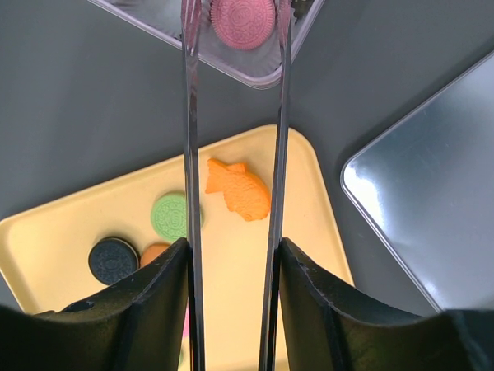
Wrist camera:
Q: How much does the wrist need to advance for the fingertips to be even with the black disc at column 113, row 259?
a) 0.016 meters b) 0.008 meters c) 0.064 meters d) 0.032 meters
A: c
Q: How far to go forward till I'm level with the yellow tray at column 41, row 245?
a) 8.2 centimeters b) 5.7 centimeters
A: a
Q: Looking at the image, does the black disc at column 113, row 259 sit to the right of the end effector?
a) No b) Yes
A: a
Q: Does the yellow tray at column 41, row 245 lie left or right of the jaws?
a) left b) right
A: a
